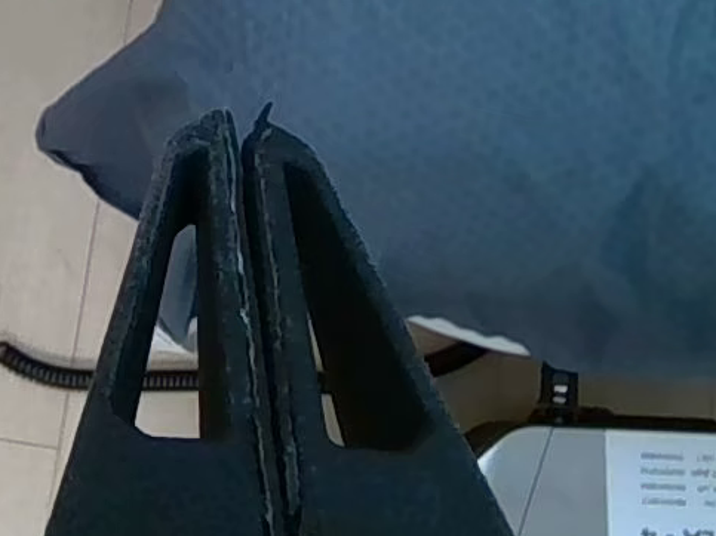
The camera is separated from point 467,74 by 38 centimetres.
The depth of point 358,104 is 40 centimetres.
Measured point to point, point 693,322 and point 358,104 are 20 centimetres apart.
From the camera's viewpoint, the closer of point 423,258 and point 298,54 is point 298,54.
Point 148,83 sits 44 centimetres from the camera.
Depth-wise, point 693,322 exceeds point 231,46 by 9 centimetres.
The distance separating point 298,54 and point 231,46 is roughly 3 centimetres.
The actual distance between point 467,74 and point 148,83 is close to 15 centimetres.
